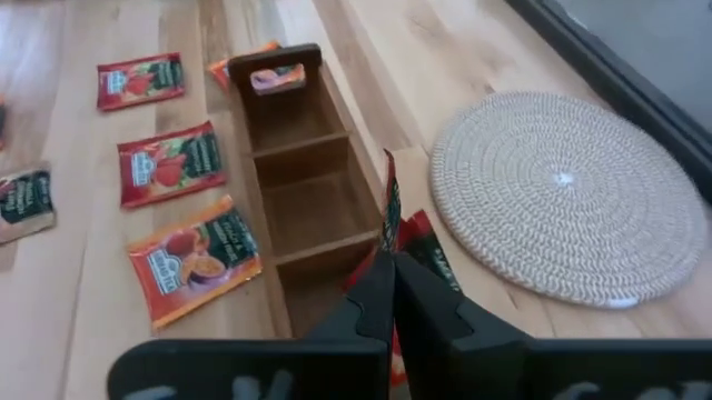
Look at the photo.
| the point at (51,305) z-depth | 22.2 centimetres |
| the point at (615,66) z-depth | 33.9 centimetres |
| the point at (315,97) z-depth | 29.6 centimetres |
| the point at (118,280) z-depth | 23.2 centimetres |
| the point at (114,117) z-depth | 31.6 centimetres |
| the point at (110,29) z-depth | 39.0 centimetres |
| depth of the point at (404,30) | 39.8 centimetres |
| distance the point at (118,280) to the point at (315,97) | 19.3 centimetres |
